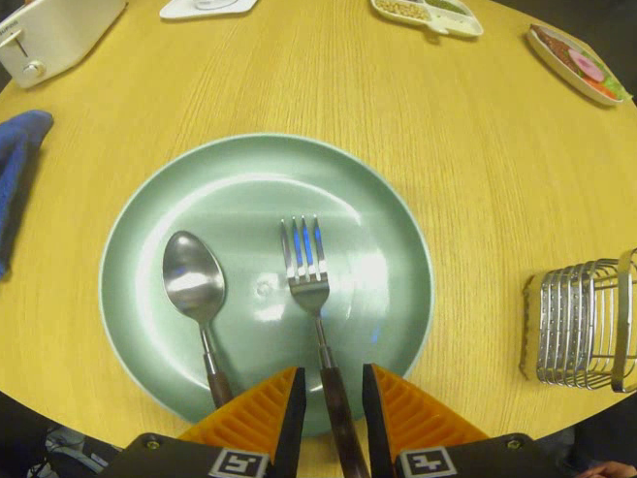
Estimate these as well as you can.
At what distance from the camera does the fork @ (x=313, y=293) appear (inches)? 7.1
Let me check the distance from the fork @ (x=313, y=293) to the spoon @ (x=194, y=288). [inches] 2.8
Next: the spoon @ (x=194, y=288) or the desk @ (x=486, y=156), which is closer to the camera? spoon
From the desk @ (x=486, y=156), how far is the plate @ (x=378, y=207) (inches)? 5.3
how far away is the plate @ (x=378, y=207) from the camera in this shot
[inches] 7.7
